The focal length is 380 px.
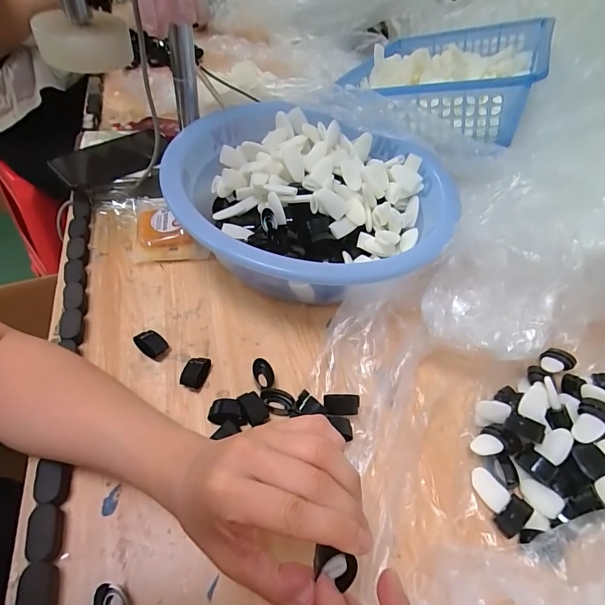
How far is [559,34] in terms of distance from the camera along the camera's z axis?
0.739 m

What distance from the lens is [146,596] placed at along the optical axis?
27.1 centimetres

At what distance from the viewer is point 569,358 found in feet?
1.441

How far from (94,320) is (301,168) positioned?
0.327m

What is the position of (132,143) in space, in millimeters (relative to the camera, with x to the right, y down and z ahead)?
(-461, -432, 1032)

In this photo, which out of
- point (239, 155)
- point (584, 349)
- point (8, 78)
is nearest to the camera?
point (584, 349)

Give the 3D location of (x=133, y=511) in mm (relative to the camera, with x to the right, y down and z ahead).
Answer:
(-136, 168, 305)

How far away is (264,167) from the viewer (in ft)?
1.698

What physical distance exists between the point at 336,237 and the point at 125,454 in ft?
1.168

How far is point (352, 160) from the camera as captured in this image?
1.738 feet

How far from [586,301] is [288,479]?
461 mm

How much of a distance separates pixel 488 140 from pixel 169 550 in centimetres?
60.2

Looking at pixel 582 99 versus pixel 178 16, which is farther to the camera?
pixel 582 99

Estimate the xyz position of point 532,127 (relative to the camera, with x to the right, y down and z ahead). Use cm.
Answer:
(33.8, -25.7, 55.8)

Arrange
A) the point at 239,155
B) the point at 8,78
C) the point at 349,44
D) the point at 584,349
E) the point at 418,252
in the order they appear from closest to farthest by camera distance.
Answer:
the point at 418,252
the point at 584,349
the point at 239,155
the point at 8,78
the point at 349,44

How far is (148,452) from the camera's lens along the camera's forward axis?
0.257 meters

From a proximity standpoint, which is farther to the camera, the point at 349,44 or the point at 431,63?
the point at 349,44

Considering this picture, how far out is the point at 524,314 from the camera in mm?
366

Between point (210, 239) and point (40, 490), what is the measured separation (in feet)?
0.794

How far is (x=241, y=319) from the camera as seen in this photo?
0.440 metres

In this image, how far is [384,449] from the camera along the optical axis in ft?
1.132

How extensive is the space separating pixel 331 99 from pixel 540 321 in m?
0.400

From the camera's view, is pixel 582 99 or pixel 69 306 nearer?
pixel 69 306
